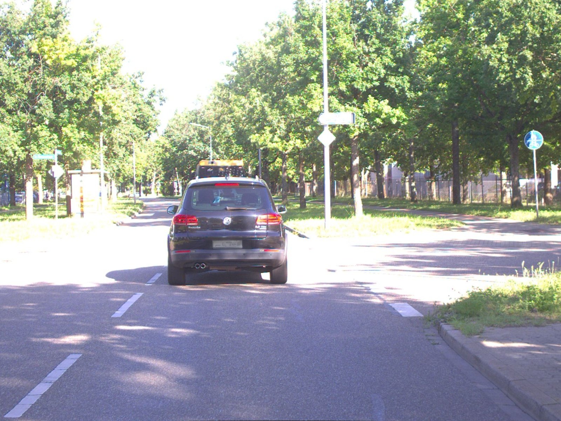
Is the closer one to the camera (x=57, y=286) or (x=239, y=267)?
(x=239, y=267)

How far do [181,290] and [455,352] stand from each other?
6.98 m

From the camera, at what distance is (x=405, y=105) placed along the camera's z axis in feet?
145

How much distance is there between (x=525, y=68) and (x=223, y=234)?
1063 inches

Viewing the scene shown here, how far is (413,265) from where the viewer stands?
22394 millimetres

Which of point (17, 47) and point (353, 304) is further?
point (17, 47)

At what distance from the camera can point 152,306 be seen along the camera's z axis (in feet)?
50.3

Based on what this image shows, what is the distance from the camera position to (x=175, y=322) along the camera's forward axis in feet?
44.4

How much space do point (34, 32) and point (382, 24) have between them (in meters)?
14.0

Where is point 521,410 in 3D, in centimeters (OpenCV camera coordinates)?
(172, 142, 858)

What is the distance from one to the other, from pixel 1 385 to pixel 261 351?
2.67m

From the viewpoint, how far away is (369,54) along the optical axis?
41246 millimetres

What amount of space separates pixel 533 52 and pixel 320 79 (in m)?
8.01

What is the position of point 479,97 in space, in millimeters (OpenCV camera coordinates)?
(8325, -4701, 50387)

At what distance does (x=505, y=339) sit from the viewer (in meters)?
11.4

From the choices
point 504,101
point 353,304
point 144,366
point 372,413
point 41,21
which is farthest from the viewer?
point 504,101

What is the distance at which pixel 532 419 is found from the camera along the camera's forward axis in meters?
8.30

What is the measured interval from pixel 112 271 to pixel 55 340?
406 inches

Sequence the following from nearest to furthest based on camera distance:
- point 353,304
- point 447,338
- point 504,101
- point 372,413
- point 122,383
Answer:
point 372,413, point 122,383, point 447,338, point 353,304, point 504,101

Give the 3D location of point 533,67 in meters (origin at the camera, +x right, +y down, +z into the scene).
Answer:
(8.00, -4.49, 38.05)

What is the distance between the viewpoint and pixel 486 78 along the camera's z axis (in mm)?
49486

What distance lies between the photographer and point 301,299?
53.2ft

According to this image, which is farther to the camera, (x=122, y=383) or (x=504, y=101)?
(x=504, y=101)
